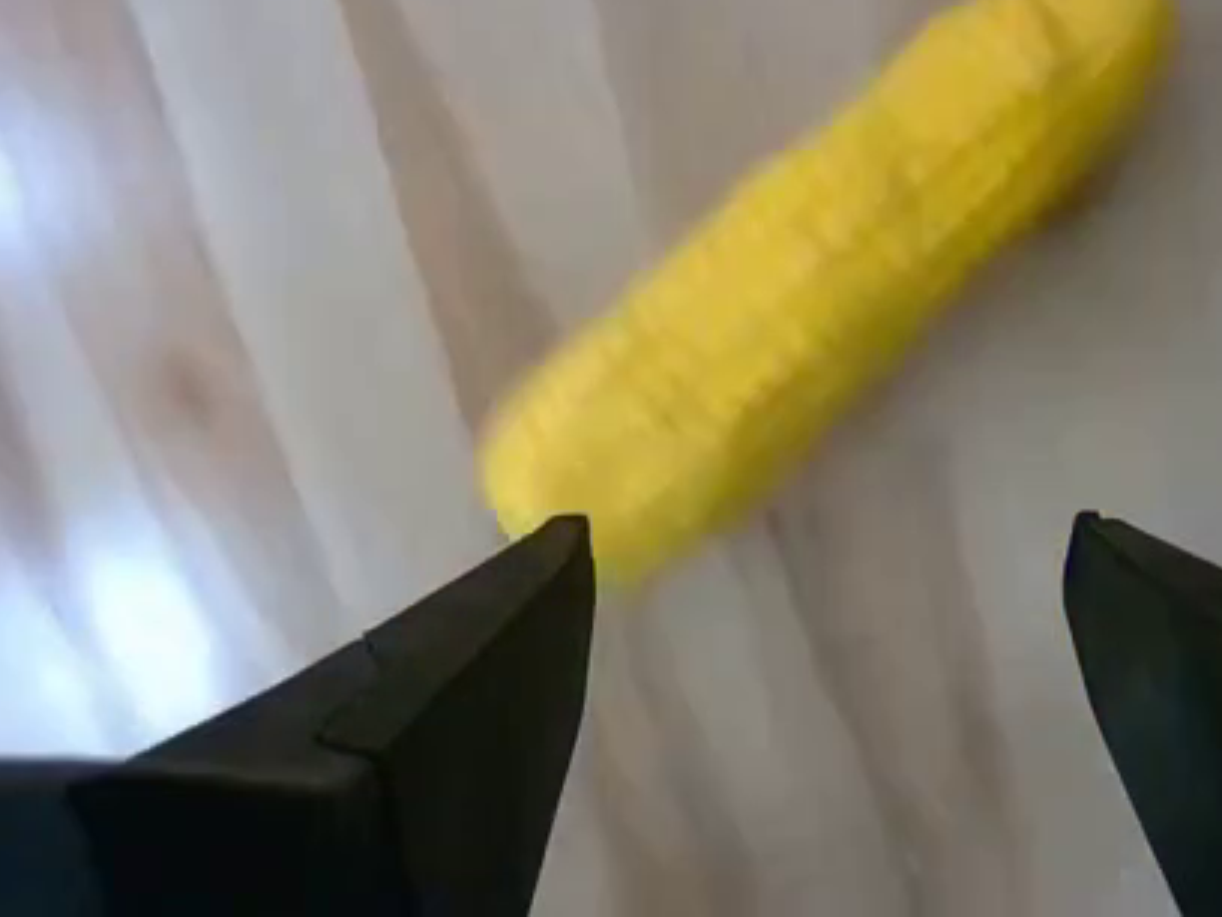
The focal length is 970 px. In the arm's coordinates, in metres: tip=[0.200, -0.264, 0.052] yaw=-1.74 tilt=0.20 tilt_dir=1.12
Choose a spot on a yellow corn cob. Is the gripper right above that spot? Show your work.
Yellow corn cob: pixel (672, 409)
Where the gripper would land: (873, 400)
Error right in the picture ≈ -0.026 m
Error up in the picture ≈ 0.008 m
Picture right, in the arm's axes = (cos(yaw), sin(yaw)) = (cos(-1.74), sin(-1.74)) = (-0.168, -0.986)
Picture up, in the arm's axes = (-sin(yaw), cos(yaw)) = (0.986, -0.168)
Move = error right × picture right + error up × picture up = -0.026 × (-0.168, -0.986) + 0.008 × (0.986, -0.168) = (0.012, 0.024) m
Goal = tip + move = (0.200, -0.264) + (0.012, 0.024) = (0.212, -0.240) m
Length of the move = √(0.012² + 0.024²) = 0.027 m
Lined up (within 0.02 m)? 0.027 ≥ 0.02, so no
